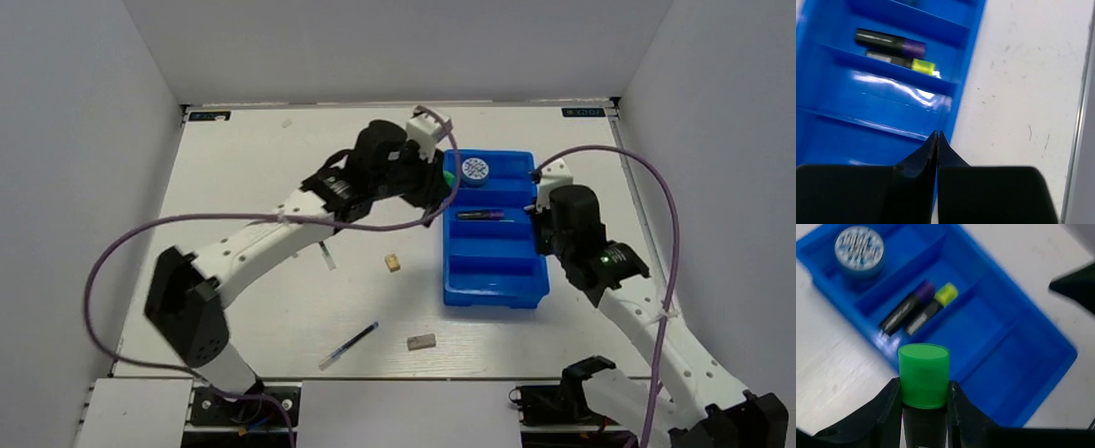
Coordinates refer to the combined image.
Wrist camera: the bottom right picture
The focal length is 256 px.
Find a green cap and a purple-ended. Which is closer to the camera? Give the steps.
Green cap: pixel (923, 374), depth ~ 12.7 cm
Purple-ended: pixel (907, 308), depth ~ 37.5 cm
Depths: 12.7 < 37.5
Answer: green cap
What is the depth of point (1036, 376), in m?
0.379
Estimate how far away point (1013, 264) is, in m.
0.459
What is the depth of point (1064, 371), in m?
0.342
